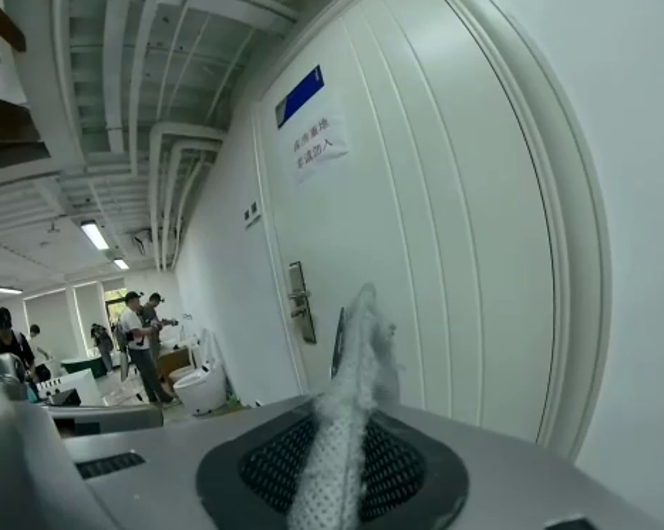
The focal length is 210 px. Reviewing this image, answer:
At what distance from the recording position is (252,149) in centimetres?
111.3

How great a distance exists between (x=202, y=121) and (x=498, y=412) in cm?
241.0

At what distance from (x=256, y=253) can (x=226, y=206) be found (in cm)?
58.2

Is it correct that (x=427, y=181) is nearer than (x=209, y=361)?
Yes

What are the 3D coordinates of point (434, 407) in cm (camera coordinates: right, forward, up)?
(30.1, 51.4, -41.1)

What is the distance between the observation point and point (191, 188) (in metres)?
2.127

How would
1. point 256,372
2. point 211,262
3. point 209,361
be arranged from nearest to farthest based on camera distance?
point 256,372 → point 211,262 → point 209,361

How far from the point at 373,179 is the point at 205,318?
304.5cm

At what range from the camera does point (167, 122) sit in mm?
1184

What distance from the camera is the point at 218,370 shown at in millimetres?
2387

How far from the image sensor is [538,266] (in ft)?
1.104

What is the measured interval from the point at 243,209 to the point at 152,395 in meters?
3.396

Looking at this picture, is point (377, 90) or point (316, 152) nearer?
point (377, 90)

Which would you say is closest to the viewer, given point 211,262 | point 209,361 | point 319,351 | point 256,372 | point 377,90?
point 377,90

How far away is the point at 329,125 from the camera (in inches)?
26.96

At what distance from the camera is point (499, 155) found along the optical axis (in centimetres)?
36.7

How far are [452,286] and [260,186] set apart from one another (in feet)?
3.265

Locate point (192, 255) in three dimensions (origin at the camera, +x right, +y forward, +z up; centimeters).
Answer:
(-195.9, 276.5, 17.3)

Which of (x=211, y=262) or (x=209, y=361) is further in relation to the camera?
(x=209, y=361)

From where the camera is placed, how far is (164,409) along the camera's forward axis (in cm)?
217.9

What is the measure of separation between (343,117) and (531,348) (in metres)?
0.821

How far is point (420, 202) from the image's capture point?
0.509 m

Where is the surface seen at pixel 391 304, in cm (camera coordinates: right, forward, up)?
(17.1, 59.5, -11.2)
